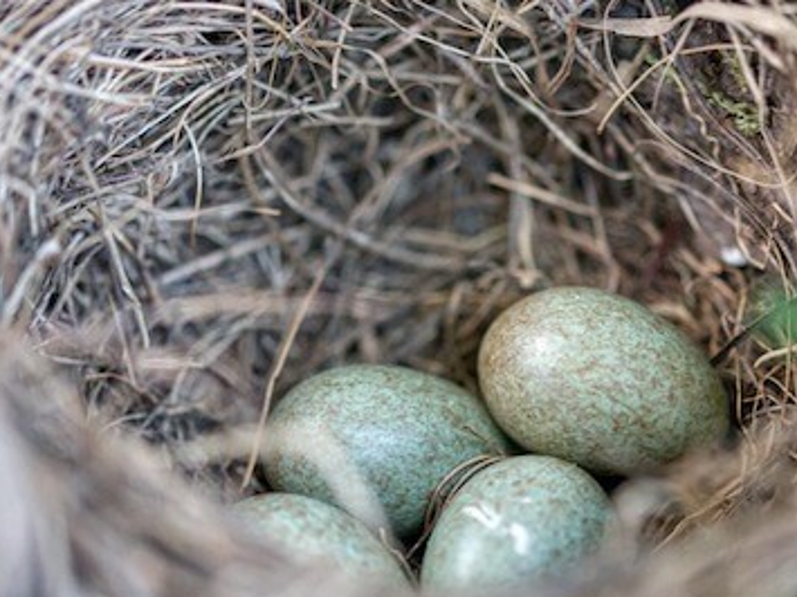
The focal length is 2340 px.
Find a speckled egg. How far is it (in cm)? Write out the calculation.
Location: (598, 382)
Edge pixels: (481, 344), (726, 423)
Size in the image = sqrt((726 - 481)^2 + (423 - 344)^2) = 257 px
Real size: about 3.1 cm
Distance = focal length * real size / size in the image = 2340 * 3.1 / 257 = 28.2 cm
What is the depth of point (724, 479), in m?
0.28
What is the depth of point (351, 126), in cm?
30.4
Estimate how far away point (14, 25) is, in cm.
26.0
